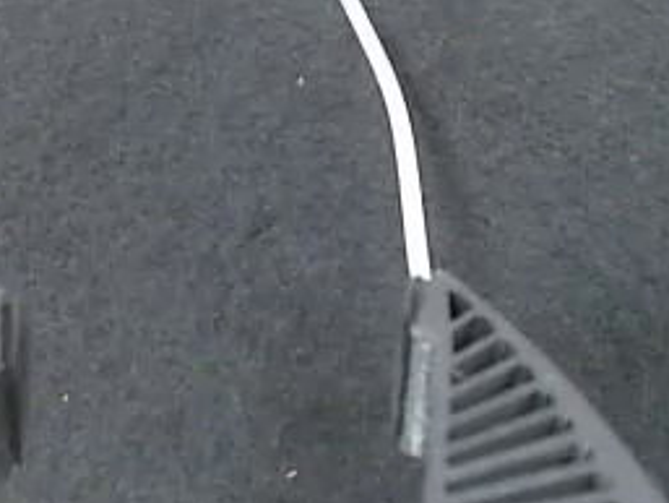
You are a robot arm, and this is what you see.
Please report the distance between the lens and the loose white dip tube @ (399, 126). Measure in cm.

That's 22.9 centimetres.

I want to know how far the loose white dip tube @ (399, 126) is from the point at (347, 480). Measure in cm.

7.1 centimetres

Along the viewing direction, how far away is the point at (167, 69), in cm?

Estimated at 23.5 centimetres.

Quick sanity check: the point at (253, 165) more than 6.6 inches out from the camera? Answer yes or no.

Yes

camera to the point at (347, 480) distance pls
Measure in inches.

It's roughly 7.6 inches from the lens.

